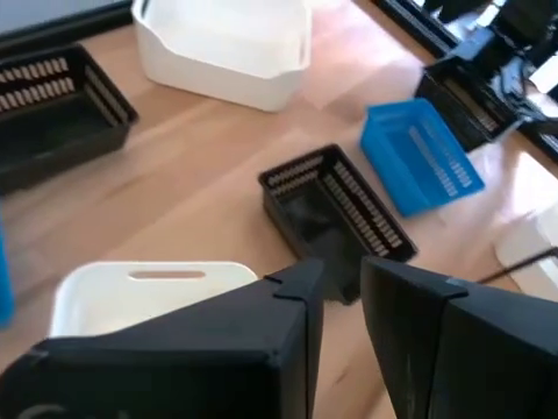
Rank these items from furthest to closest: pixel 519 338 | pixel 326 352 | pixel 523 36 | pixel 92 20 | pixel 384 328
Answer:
pixel 523 36 > pixel 92 20 > pixel 326 352 > pixel 384 328 > pixel 519 338

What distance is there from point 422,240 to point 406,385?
0.445m

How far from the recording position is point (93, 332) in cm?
31.7

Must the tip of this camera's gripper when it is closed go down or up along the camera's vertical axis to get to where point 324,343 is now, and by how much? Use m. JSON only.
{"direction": "down", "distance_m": 0.115}

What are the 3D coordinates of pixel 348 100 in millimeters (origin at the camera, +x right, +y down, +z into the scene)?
(106, -166, 570)

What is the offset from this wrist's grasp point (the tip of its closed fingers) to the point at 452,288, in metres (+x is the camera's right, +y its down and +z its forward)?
(0.014, -0.006, -0.043)

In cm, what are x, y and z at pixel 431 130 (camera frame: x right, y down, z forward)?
(21.6, -11.1, 51.9)

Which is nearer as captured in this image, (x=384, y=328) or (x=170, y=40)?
(x=384, y=328)

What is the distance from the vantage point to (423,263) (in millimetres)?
463

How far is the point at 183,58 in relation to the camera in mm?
432

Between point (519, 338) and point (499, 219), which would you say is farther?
point (499, 219)

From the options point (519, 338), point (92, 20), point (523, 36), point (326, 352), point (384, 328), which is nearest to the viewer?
point (519, 338)

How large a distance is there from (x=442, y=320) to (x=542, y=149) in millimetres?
775

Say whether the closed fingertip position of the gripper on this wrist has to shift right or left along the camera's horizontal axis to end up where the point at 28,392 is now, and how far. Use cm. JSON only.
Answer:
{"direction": "left", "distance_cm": 4.1}

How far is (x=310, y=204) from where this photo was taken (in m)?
0.452

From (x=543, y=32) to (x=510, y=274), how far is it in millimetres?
368

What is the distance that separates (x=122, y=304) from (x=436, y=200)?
1.319ft

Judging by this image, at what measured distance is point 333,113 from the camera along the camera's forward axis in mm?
544

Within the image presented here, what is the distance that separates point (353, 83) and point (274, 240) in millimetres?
320

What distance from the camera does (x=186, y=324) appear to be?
2.09 inches

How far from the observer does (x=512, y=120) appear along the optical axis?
23.60 inches

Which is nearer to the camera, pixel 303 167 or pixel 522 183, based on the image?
pixel 303 167

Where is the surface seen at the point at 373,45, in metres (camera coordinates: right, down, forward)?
(0.170, -0.292, 0.664)

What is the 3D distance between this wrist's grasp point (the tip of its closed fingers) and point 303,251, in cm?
27.9

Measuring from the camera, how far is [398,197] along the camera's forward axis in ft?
1.537

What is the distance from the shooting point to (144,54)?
444 millimetres

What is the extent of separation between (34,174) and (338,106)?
0.391 metres
